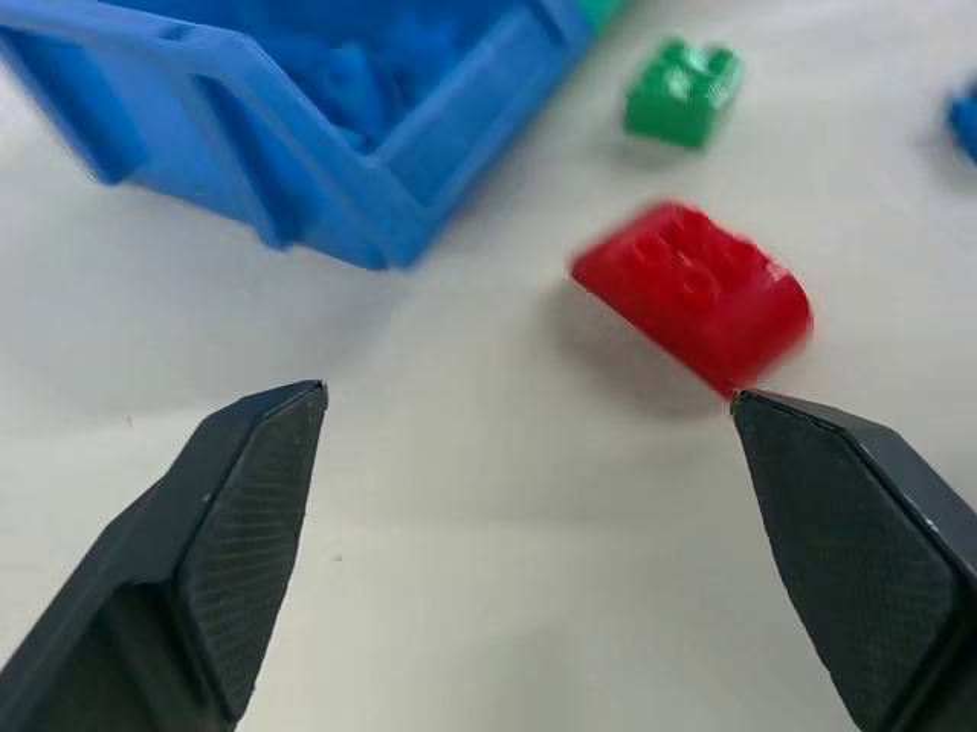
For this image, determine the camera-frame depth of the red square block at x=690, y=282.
6.2 in
